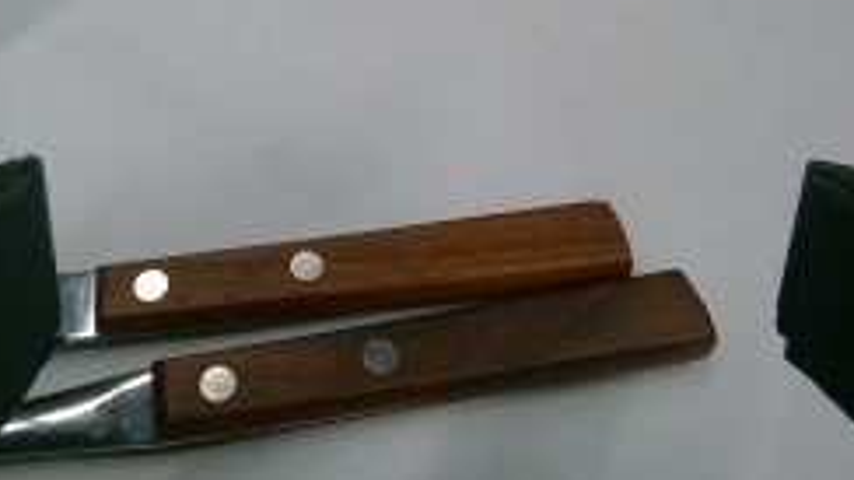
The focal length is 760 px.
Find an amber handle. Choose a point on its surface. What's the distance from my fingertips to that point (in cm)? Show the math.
Where the fingertips would meet: pixel (414, 187), depth ≈ 11.4 cm
Amber handle: pixel (621, 324), depth ≈ 13.3 cm
Ahead = object depth - fingertip depth = 13.3 - 11.4 = 1.9 cm
Right of the fingertips ≈ 3.8 cm
Down from the fingertips ≈ 2.5 cm
Distance = √(ahead² + right² + down²) = √(1.9² + 3.8² + 2.5²) = 4.9 cm
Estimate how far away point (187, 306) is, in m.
0.130
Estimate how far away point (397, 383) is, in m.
0.124
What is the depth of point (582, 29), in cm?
19.6
